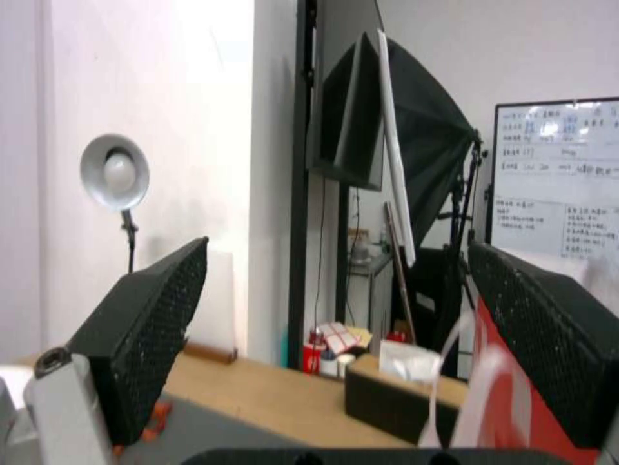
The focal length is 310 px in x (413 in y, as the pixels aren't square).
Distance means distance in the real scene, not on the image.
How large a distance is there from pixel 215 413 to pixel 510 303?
26.11 inches

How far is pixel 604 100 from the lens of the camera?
201.8cm

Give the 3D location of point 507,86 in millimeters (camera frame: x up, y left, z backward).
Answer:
(849, -1459, -2310)

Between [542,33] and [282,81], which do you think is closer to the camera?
[282,81]

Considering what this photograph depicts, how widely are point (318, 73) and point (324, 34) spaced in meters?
0.09

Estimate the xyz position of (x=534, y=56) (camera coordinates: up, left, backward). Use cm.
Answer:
(98.5, -161.3, -223.3)

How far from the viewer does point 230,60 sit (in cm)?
85.2

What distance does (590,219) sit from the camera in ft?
6.86

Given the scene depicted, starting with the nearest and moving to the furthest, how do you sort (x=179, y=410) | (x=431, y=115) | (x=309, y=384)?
1. (x=179, y=410)
2. (x=309, y=384)
3. (x=431, y=115)

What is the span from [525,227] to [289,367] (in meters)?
2.06

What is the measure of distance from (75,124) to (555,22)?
2.90 meters

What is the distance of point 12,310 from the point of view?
109.4 centimetres

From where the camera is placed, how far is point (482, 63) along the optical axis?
236.7cm

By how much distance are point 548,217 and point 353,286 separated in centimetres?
148.2

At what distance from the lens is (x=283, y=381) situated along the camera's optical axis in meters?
0.79

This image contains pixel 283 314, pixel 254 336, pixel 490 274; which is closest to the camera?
pixel 490 274

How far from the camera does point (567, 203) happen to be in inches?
83.71

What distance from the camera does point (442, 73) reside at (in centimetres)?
247.9

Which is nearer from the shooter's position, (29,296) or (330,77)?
(330,77)

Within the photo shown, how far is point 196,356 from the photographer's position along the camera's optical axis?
876 mm

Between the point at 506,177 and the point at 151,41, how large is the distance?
231.3 cm

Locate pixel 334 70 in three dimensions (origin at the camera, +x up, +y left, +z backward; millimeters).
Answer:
(354, -63, -880)

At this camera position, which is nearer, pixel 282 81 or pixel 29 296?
pixel 282 81
